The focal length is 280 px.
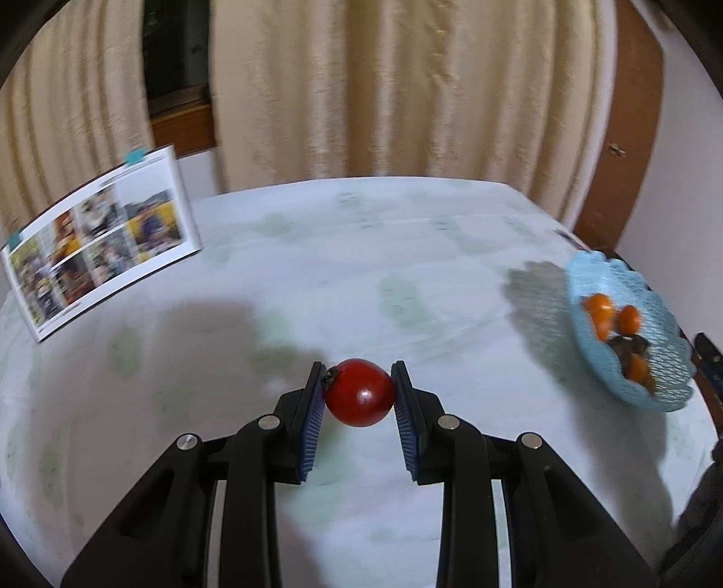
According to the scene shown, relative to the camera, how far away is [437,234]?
1.119ft

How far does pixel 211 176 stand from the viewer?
57.6 cm

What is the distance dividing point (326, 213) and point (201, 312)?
0.21m

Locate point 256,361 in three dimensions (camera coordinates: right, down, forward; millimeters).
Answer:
(-80, 49, 203)

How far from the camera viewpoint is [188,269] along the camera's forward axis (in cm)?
28.0

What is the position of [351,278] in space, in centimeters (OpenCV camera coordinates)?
(-0.7, -2.0, 27.5)

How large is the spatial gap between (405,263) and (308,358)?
0.487 feet

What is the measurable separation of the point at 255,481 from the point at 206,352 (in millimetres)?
183

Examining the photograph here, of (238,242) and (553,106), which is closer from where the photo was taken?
(238,242)

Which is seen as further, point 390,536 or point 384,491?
point 384,491

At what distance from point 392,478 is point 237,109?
0.64 metres

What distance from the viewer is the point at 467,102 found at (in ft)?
1.95

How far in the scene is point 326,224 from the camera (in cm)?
34.7

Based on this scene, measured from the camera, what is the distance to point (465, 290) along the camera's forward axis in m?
0.27

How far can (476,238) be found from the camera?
34.3 cm

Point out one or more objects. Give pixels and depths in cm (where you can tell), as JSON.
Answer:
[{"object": "red tomato", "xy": [359, 392], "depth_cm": 10.4}, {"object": "pale tablecloth", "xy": [316, 271], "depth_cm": 28.1}, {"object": "photo collage card", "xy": [100, 244]}, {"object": "light blue lattice basket", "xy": [664, 376]}]

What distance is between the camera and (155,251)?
0.879 ft

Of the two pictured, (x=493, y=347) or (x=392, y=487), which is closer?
(x=392, y=487)
